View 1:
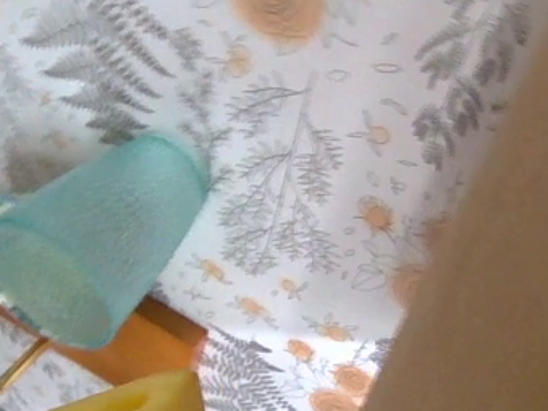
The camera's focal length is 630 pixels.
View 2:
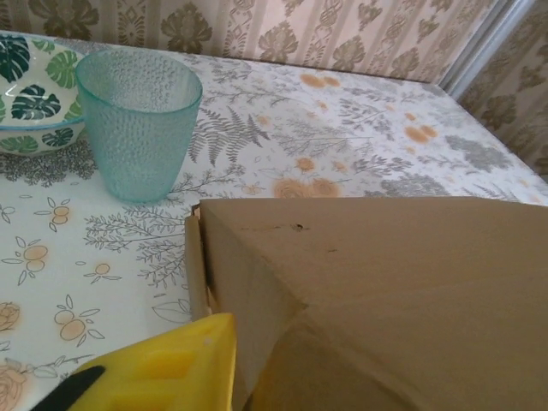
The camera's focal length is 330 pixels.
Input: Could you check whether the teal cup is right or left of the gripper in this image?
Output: left
